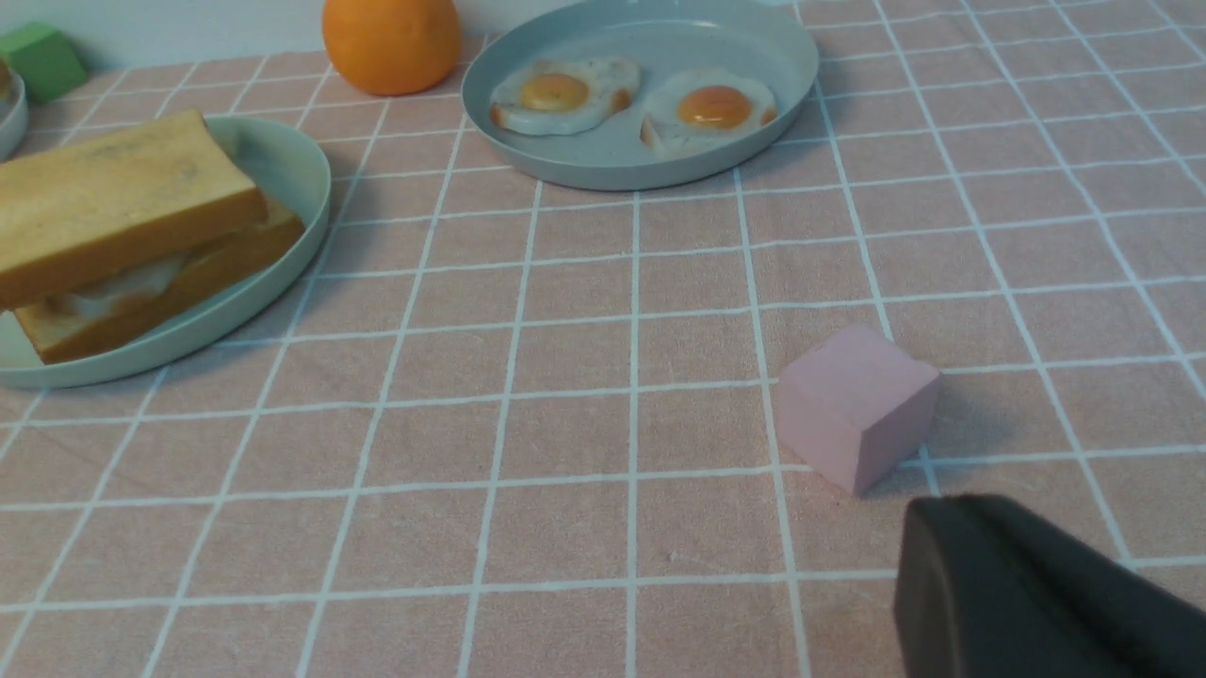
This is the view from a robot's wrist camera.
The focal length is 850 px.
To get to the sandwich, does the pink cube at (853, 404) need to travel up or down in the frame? up
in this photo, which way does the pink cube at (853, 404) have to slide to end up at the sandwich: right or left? left
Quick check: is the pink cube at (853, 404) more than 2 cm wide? Yes
